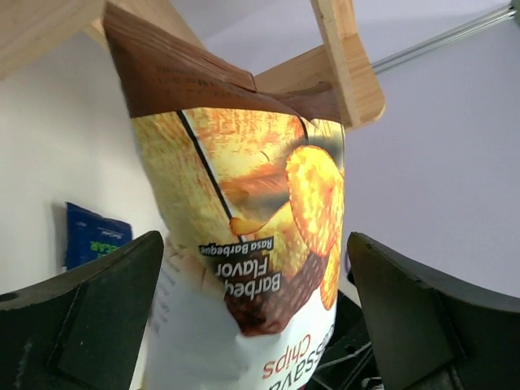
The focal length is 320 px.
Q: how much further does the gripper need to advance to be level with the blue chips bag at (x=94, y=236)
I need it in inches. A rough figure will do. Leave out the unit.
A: 6
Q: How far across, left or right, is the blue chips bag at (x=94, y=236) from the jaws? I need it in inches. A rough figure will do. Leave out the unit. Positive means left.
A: +9
